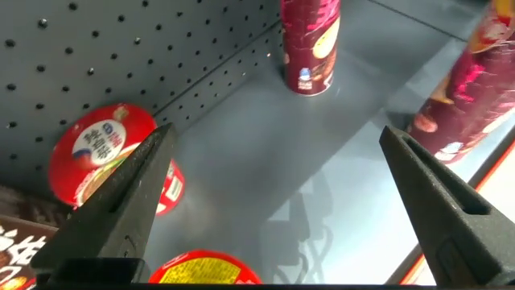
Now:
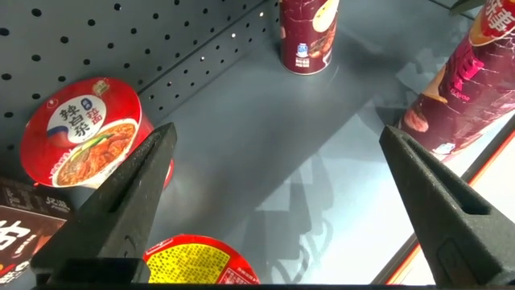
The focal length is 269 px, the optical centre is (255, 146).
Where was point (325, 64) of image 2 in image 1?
[327, 86]
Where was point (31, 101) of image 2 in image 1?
[59, 126]
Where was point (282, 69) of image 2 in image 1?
[286, 91]
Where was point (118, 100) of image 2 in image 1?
[136, 124]
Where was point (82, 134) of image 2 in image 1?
[104, 156]
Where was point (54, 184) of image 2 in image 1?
[79, 203]
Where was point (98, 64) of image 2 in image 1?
[118, 91]
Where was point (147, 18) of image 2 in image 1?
[162, 50]
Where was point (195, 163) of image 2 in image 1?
[205, 180]
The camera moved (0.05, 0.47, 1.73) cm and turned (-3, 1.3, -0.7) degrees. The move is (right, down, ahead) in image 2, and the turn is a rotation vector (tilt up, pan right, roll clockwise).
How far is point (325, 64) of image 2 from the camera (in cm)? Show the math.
In image 1: (327, 86)
Lens distortion: small
With the camera's turn undone = (327, 86) rotated by (3, -1.3, 0.7) degrees = (322, 72)
Shift in y = 72 - 64 = 8 px, too small to triangulate
Estimated depth ≈ 33.4 cm
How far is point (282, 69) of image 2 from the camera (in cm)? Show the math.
In image 1: (286, 91)
Lens distortion: small
With the camera's turn undone = (286, 91) rotated by (3, -1.3, 0.7) degrees = (281, 77)
Shift in y = 77 - 69 = 8 px, too small to triangulate
Estimated depth ≈ 34.5 cm
